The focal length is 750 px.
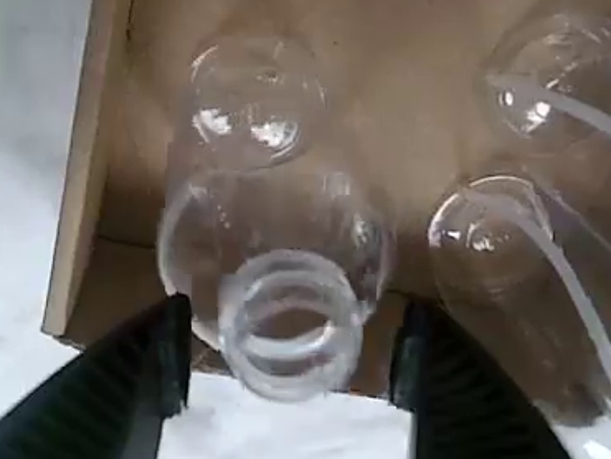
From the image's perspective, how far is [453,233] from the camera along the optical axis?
0.23 metres

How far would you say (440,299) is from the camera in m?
0.24

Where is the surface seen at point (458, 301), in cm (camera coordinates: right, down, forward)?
(4.8, 2.3, 24.3)

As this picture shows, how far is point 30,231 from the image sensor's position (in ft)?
0.69

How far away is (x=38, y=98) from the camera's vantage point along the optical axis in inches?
7.72

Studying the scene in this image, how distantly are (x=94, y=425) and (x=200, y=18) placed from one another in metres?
0.12

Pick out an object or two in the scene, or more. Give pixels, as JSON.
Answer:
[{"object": "topless bottle", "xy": [278, 238]}]

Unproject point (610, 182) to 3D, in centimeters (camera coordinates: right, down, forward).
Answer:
(9.0, -1.4, 23.4)

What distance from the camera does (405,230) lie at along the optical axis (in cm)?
23.2

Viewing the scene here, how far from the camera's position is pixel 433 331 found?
0.13 metres

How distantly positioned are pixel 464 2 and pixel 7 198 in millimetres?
136

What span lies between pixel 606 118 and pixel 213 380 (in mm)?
142

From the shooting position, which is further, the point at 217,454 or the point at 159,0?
the point at 217,454

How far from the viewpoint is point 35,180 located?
0.672 feet

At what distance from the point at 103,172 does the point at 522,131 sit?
0.12 meters

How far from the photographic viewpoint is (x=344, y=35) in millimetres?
203
